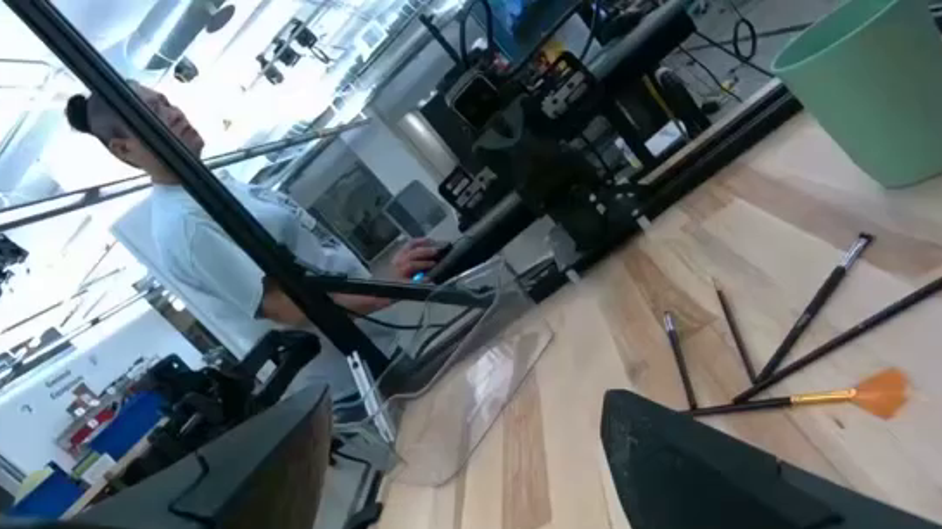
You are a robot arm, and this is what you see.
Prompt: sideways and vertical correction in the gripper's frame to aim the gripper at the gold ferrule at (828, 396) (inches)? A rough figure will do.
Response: 9 to the right, 4 down

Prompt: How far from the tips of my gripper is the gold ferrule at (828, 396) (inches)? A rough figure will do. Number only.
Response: 12

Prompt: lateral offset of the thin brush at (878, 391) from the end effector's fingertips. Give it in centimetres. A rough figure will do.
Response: 23 to the right

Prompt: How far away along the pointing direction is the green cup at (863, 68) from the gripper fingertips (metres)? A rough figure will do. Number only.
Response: 0.30

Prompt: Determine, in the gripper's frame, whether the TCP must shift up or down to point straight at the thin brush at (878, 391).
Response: down

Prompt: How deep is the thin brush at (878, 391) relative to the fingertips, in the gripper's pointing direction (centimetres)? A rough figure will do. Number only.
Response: 16

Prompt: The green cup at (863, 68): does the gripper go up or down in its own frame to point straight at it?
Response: up

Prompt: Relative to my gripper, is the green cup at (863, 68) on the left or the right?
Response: right

